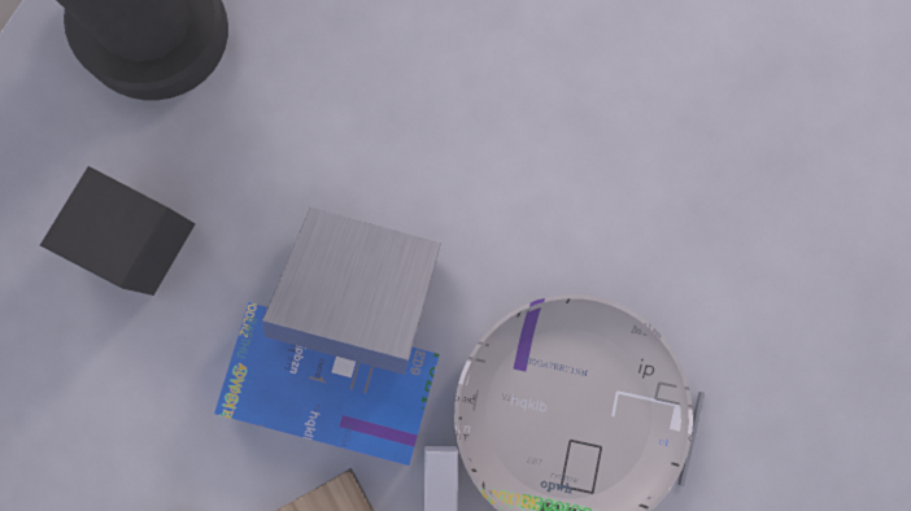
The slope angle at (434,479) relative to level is 0°.
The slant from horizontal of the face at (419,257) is 25°.
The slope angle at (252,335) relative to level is 0°.
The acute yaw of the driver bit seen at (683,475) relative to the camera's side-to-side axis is 75°.
